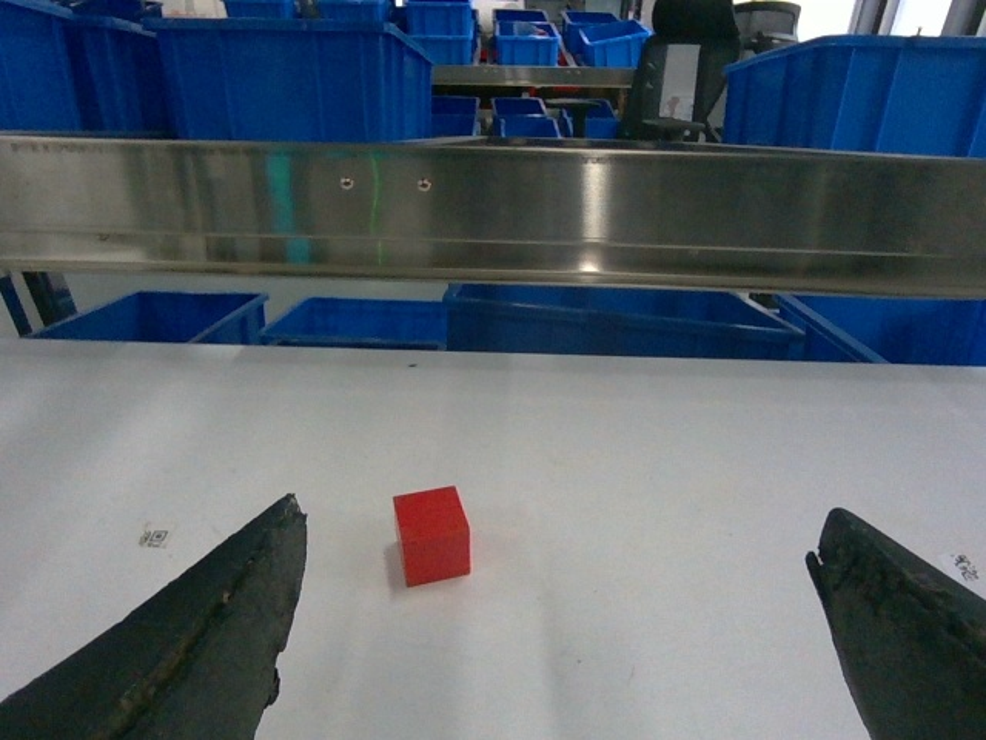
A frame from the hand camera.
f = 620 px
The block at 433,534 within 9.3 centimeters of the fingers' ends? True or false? False.
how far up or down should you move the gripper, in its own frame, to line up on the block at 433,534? 15.5 centimeters down.
